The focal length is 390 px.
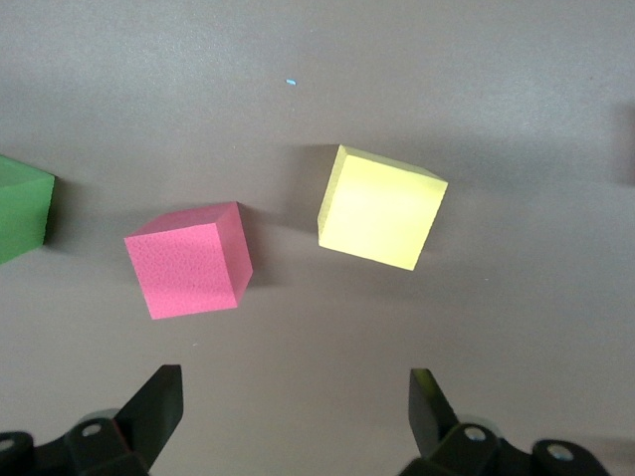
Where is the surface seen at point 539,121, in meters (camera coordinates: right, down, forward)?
(0.160, -0.084, 0.275)

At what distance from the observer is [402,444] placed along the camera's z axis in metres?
0.37

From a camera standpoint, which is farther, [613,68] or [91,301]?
[91,301]

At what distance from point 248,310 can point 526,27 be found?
0.952 feet

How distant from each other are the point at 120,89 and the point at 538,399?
437mm

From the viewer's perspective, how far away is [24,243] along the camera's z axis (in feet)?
0.92

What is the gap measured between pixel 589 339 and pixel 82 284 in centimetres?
43.7

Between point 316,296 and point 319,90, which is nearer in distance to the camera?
point 319,90

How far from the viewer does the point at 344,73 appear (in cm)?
26.5

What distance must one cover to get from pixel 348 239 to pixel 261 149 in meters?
0.10

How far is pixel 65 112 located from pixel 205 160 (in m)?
0.10

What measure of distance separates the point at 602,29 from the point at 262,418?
1.337 feet

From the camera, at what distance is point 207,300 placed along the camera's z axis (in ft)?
0.84

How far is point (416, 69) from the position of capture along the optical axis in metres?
0.26

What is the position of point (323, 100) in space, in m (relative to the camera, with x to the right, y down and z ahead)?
(0.005, -0.096, 0.270)

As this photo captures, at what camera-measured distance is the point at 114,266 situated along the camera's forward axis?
0.31 meters

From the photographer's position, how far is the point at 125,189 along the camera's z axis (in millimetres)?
291

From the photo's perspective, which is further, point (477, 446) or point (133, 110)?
point (133, 110)

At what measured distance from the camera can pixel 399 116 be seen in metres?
0.27

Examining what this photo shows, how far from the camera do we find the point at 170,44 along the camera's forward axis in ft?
0.85

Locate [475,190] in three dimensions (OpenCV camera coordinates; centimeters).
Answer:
(12.0, -3.6, 29.2)

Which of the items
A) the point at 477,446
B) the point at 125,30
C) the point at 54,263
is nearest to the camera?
the point at 477,446

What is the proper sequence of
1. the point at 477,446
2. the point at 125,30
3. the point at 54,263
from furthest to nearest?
the point at 54,263
the point at 125,30
the point at 477,446
